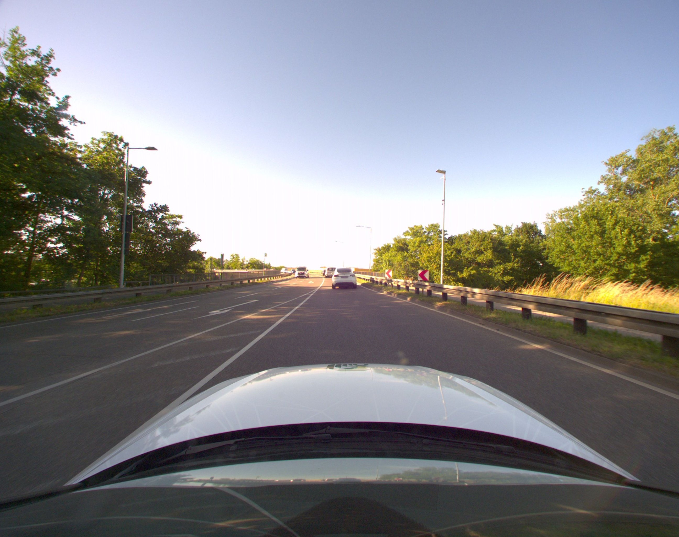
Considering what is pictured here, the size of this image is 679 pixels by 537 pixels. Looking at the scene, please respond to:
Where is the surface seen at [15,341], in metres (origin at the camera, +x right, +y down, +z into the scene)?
(-7.71, 1.73, 5.96)

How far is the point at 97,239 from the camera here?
11.9 m

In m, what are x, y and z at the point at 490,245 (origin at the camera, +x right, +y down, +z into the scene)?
(19.71, -2.84, 34.23)

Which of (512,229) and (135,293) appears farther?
(512,229)

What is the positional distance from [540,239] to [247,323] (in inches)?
2258

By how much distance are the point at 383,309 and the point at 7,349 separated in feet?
31.3

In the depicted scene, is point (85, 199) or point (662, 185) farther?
point (662, 185)

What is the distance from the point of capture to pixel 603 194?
44007mm

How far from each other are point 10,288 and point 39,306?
5.46m

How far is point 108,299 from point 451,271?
27533 mm

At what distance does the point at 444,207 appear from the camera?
17.7 metres

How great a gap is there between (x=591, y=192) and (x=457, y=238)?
29.2 m

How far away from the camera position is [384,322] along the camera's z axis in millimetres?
7151

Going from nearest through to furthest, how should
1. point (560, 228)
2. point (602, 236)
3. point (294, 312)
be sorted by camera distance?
1. point (294, 312)
2. point (602, 236)
3. point (560, 228)

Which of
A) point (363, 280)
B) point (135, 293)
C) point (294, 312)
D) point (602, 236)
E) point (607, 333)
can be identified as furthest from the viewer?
point (602, 236)

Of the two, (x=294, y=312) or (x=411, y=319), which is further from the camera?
(x=294, y=312)

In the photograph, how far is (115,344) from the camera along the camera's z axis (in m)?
5.49

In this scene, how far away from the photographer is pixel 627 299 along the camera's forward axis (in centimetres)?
961

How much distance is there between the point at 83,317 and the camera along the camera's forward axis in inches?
365

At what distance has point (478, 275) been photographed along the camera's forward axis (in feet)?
92.8

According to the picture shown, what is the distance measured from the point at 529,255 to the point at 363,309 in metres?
43.4

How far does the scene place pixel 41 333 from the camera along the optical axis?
21.8 ft

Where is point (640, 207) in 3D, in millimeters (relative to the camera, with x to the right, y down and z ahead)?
(43715, -8619, 37539)
